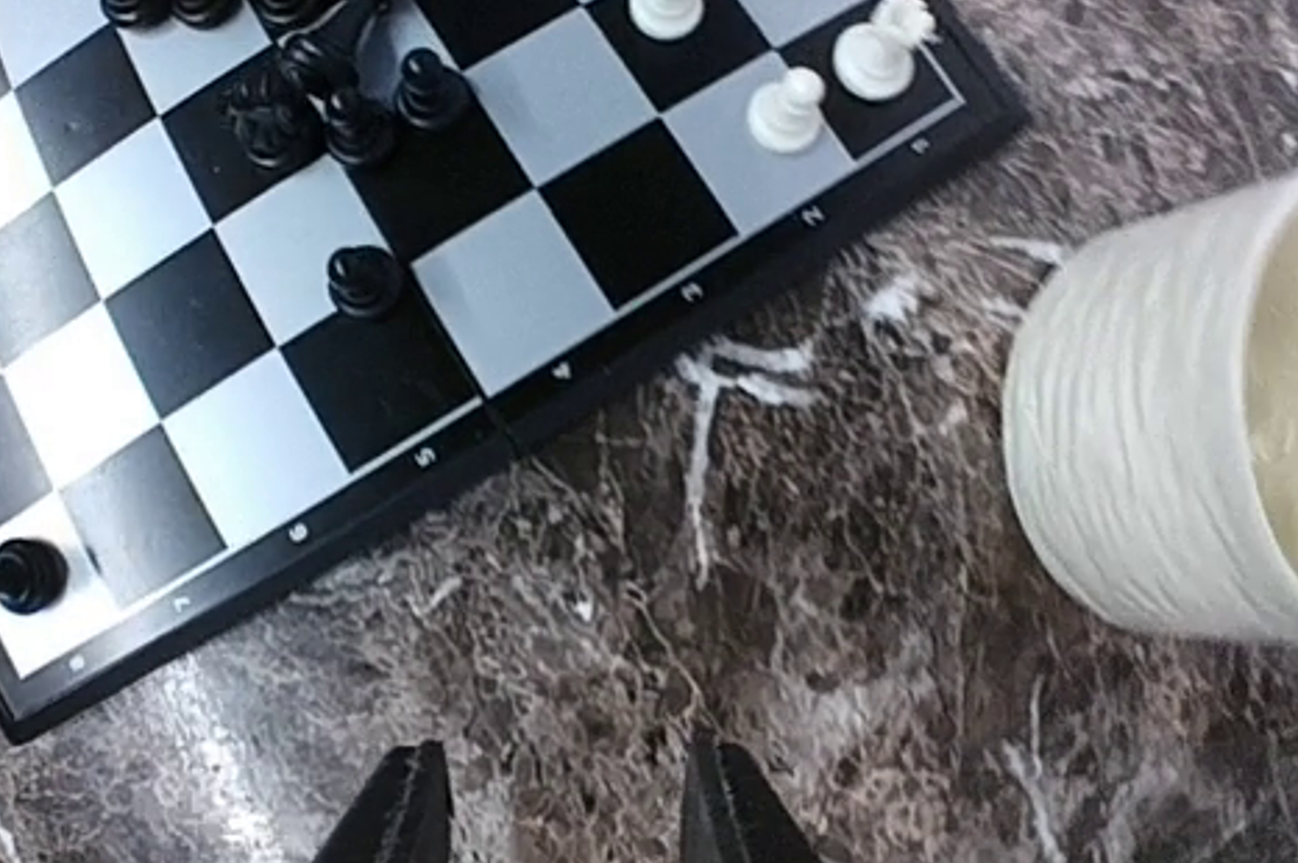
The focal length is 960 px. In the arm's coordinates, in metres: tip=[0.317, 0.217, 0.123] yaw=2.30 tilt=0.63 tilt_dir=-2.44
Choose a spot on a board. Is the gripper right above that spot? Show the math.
Board: at (101, 357)
Where the gripper would land: (559, 631)
Gap right in the picture ~ -0.102 m
Gap up in the picture ~ 0.058 m
Picture right, in the arm's axes = (cos(yaw), sin(yaw)) = (cos(2.30), sin(2.30)) = (-0.666, 0.746)
Picture up, in the arm's axes = (-sin(yaw), cos(yaw)) = (-0.746, -0.666)
Move = gap right * picture right + gap up * picture up = -0.102 * (-0.666, 0.746) + 0.058 * (-0.746, -0.666) = (0.025, -0.115) m
Goal = tip + move = (0.317, 0.217) + (0.025, -0.115) = (0.342, 0.102) m
Distance to move = sqrt(0.025**2 + (-0.115)**2) = 0.118 m
Lined up (within 0.02 m)? 0.118 >= 0.02, so no
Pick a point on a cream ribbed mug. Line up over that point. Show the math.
Cream ribbed mug: at (1240, 396)
Where the gripper would land: (559, 631)
Gap right in the picture ~ 0.108 m
Gap up in the picture ~ 0.041 m
Picture right, in the arm's axes = (cos(yaw), sin(yaw)) = (cos(2.30), sin(2.30)) = (-0.666, 0.746)
Picture up, in the arm's axes = (-sin(yaw), cos(yaw)) = (-0.746, -0.666)
Move = gap right * picture right + gap up * picture up = 0.108 * (-0.666, 0.746) + 0.041 * (-0.746, -0.666) = (-0.103, 0.053) m
Goal = tip + move = (0.317, 0.217) + (-0.103, 0.053) = (0.214, 0.270) m
Distance to move = sqrt((-0.103)**2 + 0.053**2) = 0.116 m
Lined up to begin with (within 0.02 m)? 0.116 >= 0.02, so no
